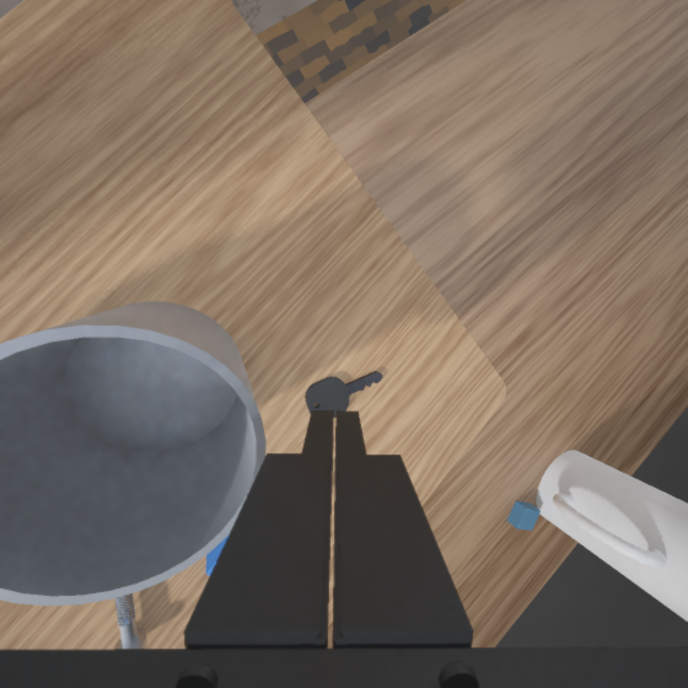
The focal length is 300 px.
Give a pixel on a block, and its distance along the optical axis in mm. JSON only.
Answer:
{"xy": [523, 515], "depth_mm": 295}

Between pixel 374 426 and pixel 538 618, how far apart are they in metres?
0.495

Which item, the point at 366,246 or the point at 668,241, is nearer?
the point at 366,246

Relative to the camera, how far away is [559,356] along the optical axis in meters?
0.286

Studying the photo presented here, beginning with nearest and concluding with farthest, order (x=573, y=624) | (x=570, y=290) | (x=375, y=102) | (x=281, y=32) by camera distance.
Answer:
(x=375, y=102)
(x=570, y=290)
(x=573, y=624)
(x=281, y=32)

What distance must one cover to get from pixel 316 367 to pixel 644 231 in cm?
35.9

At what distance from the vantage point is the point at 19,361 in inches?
3.53

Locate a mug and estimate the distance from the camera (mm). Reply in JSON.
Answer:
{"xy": [121, 451], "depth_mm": 150}

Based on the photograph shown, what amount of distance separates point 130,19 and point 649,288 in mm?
470

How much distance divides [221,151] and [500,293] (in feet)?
0.703

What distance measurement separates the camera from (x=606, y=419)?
343 mm

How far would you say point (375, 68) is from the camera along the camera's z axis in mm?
168

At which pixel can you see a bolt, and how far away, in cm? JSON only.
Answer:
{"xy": [128, 624], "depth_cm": 16.5}

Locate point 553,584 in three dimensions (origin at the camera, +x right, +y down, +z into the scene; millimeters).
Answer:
(325, 373, 465)

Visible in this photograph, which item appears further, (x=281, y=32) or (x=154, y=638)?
(x=281, y=32)

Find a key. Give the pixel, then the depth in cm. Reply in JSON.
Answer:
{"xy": [337, 392], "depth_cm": 19.6}

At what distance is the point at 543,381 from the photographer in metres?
0.284

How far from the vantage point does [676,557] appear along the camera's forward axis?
0.737 ft

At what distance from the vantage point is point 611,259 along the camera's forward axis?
0.287 m

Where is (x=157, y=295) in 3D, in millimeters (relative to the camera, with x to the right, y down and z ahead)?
(-93, -24, 149)

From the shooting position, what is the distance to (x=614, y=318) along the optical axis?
12.19 inches
